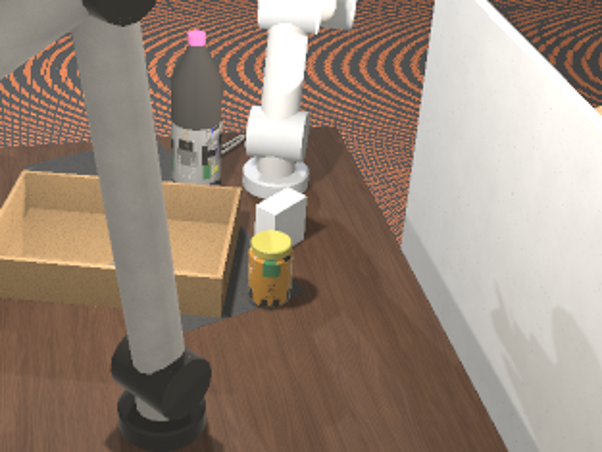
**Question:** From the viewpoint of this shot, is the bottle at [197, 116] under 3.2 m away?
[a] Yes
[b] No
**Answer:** [a] Yes

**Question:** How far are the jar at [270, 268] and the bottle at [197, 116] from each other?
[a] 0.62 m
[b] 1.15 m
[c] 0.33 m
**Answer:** [c] 0.33 m

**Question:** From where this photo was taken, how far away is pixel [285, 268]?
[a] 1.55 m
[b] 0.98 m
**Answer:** [a] 1.55 m

